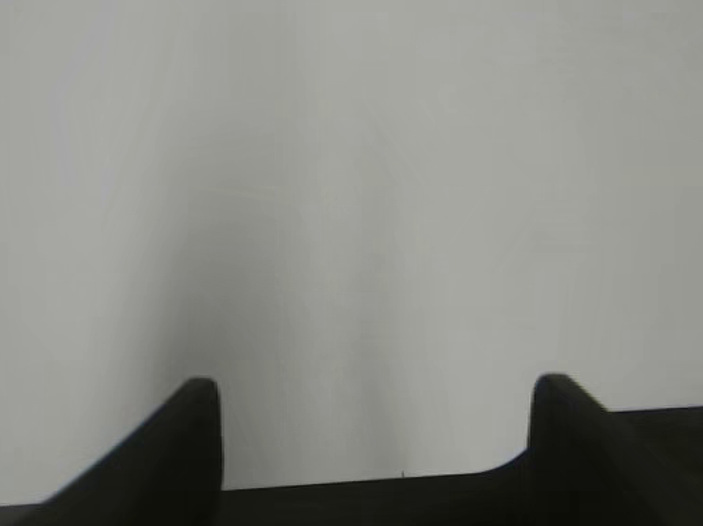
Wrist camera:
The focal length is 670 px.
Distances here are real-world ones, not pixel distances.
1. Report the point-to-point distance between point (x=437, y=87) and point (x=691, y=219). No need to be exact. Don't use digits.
one hundred forty millimetres
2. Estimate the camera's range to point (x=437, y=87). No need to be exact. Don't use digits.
three hundred forty-four millimetres
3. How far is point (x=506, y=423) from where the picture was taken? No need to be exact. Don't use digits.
two hundred ninety-three millimetres
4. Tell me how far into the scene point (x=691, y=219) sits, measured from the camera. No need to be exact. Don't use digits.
three hundred seventeen millimetres
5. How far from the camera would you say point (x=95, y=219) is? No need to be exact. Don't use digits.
three hundred thirty-four millimetres
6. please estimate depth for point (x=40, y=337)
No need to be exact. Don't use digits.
three hundred nineteen millimetres
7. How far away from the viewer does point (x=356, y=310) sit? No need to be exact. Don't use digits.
three hundred thirteen millimetres
